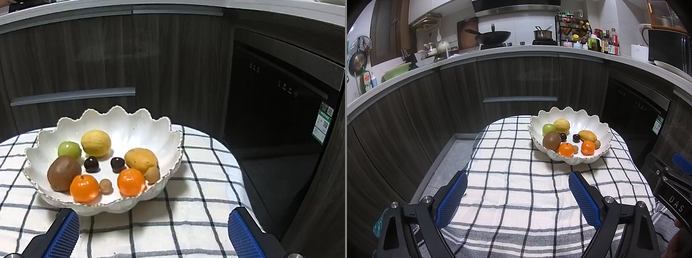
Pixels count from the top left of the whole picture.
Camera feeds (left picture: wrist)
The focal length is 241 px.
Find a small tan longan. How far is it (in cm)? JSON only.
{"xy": [105, 186], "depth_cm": 38.9}
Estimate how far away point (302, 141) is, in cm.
51.4
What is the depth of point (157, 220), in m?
0.357
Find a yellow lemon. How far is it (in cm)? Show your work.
Position in the image: (95, 144)
Endpoints: (81, 145), (111, 143)
Span in pixels = √((111 - 81)² + (145 - 143)²) = 30 px
Physical span ≈ 5.9 cm
Depth = focal length × physical span / span in pixels = 241 × 5.9 / 30 = 47.4 cm
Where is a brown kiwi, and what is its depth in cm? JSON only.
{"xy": [64, 172], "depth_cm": 37.9}
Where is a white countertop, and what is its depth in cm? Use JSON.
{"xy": [189, 3], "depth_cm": 78.7}
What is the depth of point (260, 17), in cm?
62.2
